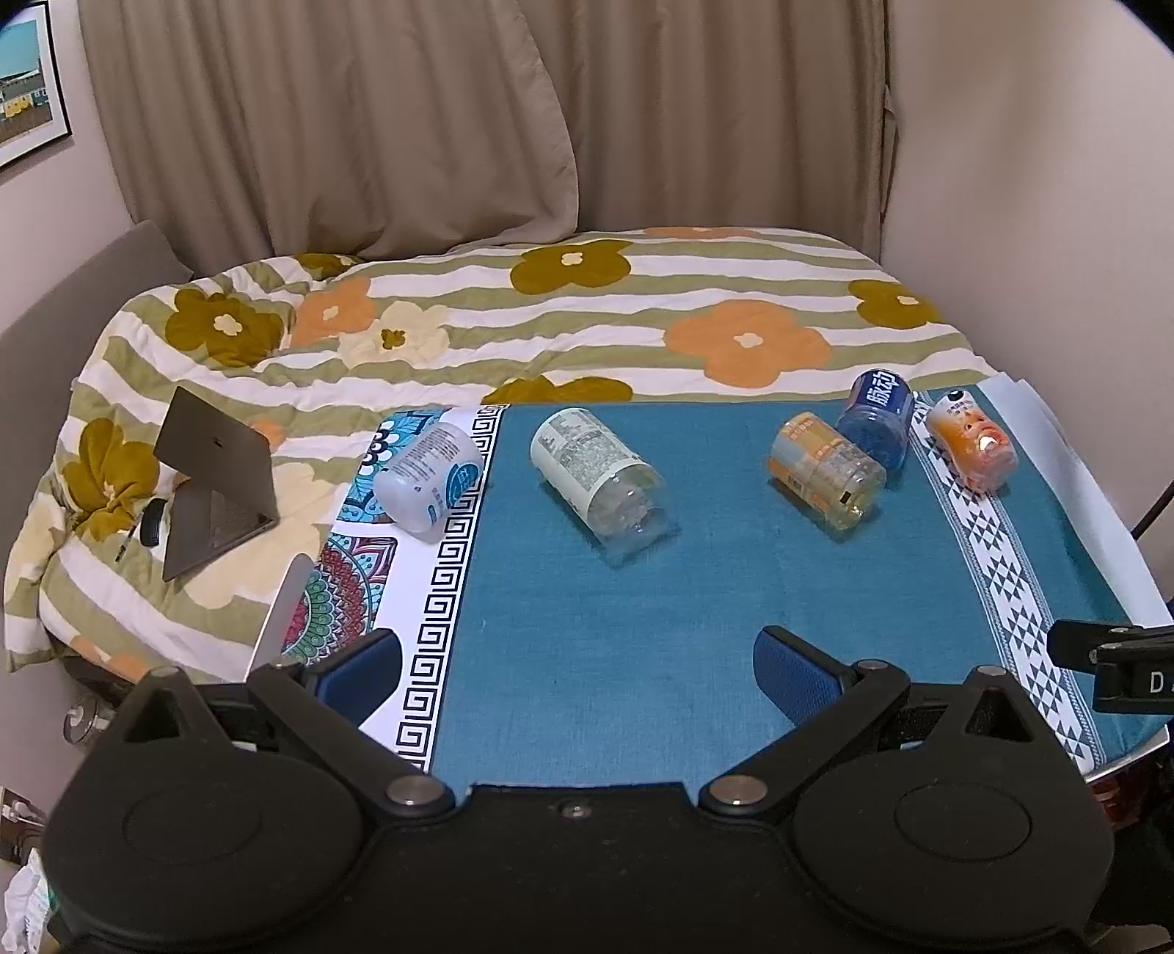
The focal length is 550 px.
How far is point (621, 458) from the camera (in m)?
0.38
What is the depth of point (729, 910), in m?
0.04
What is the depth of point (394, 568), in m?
0.41
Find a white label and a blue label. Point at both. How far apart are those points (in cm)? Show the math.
White label: pixel (577, 452), depth ≈ 39.0 cm
Blue label: pixel (878, 389), depth ≈ 41.0 cm
Difference in the image plane ≈ 26.5 cm
Depth difference = 41.0 - 39.0 = 2.0 cm
Straight-line distance = √(difference in the image plane² + depth difference²) = √(26.5² + 2.0²) = 26.6 cm
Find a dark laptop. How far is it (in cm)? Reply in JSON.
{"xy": [230, 478], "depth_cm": 69.1}
